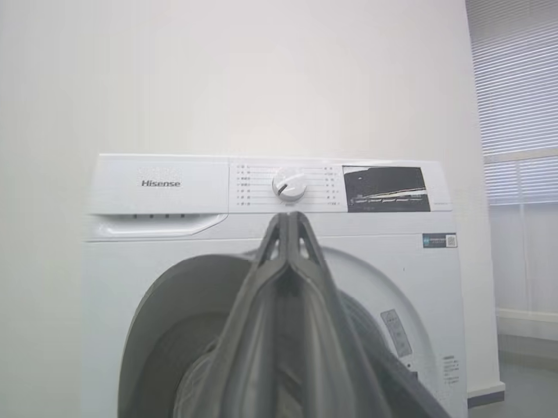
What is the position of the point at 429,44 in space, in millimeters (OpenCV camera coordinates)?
(559, -619, 999)

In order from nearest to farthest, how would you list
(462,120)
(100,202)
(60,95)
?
(100,202), (60,95), (462,120)

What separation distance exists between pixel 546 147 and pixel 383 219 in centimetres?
152.2

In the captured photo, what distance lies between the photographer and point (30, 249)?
3.043ft

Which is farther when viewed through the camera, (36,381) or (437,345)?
(36,381)

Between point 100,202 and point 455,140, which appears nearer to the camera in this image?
point 100,202

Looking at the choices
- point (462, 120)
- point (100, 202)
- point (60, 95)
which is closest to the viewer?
point (100, 202)

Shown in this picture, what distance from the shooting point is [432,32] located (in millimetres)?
996

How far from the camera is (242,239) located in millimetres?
456

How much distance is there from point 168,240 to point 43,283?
2.533ft

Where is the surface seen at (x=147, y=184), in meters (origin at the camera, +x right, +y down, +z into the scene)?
(-0.205, -0.038, 0.461)

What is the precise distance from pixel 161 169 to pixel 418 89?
971mm

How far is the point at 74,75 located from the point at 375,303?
1.006m

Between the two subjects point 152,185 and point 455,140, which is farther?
point 455,140

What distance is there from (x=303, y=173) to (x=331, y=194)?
0.199 feet

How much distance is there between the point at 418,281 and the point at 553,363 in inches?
58.53

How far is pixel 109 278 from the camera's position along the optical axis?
1.407 feet

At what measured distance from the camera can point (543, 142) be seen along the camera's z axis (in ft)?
4.384

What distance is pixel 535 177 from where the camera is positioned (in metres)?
1.407

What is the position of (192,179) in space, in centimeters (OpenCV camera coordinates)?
(-13.9, -4.8, 46.7)

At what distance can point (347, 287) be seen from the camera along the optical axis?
47.5 cm

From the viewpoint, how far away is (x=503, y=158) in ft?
4.849

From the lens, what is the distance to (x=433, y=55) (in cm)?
99.9
